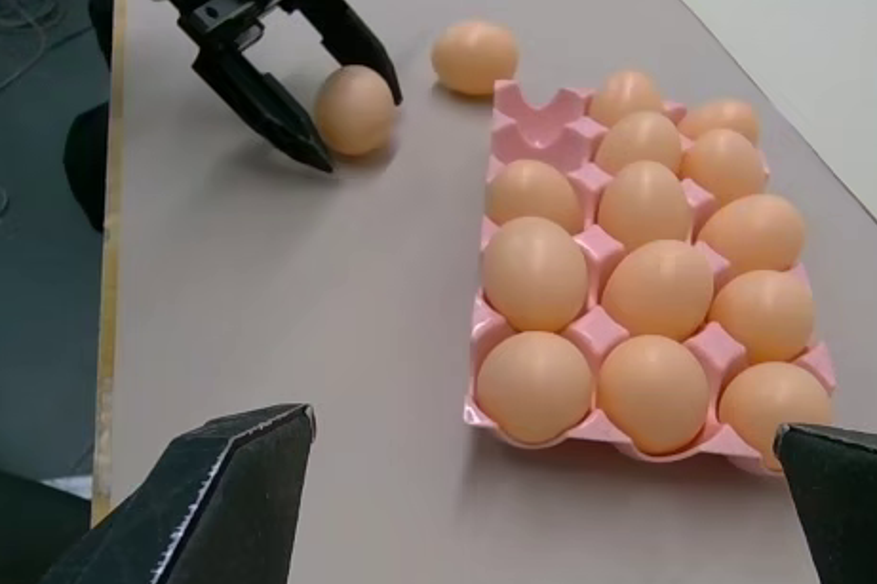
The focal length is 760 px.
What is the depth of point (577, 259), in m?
0.280
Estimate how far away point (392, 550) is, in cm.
24.5
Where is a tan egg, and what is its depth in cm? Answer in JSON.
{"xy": [653, 390], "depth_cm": 25.2}
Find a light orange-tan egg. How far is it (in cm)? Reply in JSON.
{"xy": [662, 288], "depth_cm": 28.0}
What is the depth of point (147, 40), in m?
0.433
